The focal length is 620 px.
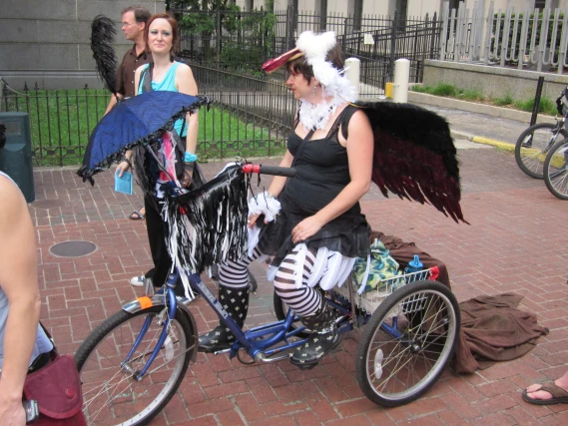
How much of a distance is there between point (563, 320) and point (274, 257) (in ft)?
7.71

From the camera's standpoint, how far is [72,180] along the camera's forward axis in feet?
25.2

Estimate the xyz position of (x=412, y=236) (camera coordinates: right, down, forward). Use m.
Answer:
(1.24, 0.23, 6.07)

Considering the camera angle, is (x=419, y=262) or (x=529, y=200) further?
(x=529, y=200)

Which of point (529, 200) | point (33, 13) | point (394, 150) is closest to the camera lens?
point (394, 150)

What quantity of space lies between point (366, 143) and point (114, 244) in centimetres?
322

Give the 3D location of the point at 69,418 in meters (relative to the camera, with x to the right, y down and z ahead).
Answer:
(-0.69, 0.66, 2.00)

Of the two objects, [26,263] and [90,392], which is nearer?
[26,263]

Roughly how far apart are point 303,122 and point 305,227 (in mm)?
586

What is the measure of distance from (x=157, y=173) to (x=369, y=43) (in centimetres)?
1273

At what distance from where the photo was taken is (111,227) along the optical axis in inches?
238

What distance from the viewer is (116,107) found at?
2.69 m

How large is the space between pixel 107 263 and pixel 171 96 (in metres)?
2.78

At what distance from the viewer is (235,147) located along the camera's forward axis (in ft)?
30.9

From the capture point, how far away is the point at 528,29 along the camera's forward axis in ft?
46.2

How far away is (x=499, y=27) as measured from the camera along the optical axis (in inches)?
571

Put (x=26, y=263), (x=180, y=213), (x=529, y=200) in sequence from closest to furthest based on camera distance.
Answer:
1. (x=26, y=263)
2. (x=180, y=213)
3. (x=529, y=200)

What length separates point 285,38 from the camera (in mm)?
16919

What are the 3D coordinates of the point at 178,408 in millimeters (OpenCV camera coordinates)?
(-565, 1043, 3336)

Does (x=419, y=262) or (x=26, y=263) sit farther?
(x=419, y=262)

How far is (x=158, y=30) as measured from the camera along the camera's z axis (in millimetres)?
4114

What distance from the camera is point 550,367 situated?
3.84 metres

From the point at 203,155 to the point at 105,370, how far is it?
20.4 ft
